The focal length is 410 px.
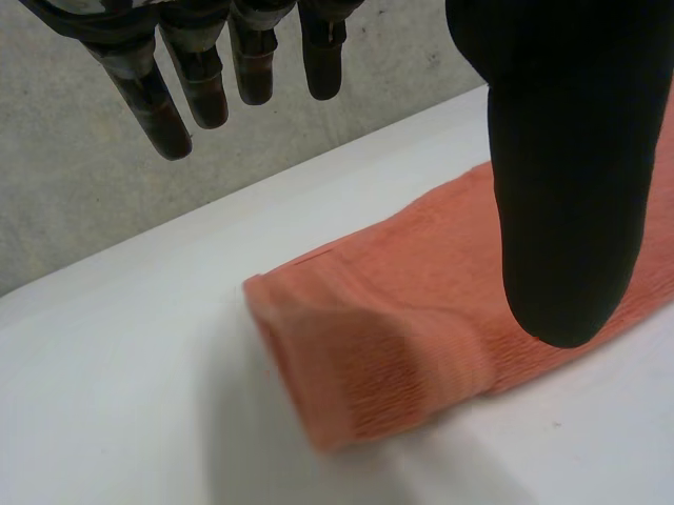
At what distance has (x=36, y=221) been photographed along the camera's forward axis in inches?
22.15

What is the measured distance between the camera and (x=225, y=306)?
325 millimetres

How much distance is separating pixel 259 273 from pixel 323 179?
0.220 m

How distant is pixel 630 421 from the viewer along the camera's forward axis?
15.0 centimetres

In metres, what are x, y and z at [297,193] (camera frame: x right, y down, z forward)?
(-0.051, -0.080, 0.525)

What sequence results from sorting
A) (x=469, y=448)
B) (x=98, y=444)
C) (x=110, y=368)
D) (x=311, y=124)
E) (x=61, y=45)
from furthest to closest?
(x=311, y=124), (x=61, y=45), (x=110, y=368), (x=98, y=444), (x=469, y=448)

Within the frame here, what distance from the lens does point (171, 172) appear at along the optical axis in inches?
23.82

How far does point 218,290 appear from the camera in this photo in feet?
1.160

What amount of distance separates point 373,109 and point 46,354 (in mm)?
563

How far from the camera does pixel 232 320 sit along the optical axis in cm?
30.1

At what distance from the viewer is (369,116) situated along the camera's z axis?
690 mm

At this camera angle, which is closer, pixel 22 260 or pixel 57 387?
pixel 57 387

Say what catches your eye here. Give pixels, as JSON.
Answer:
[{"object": "towel", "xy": [421, 315]}]

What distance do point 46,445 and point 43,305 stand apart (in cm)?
28.7

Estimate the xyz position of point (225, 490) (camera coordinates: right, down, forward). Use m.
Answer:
(-0.049, 0.102, 0.179)

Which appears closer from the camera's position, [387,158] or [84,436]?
[84,436]

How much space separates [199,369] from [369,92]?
0.554 meters

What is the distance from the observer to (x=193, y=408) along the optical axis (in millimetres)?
233
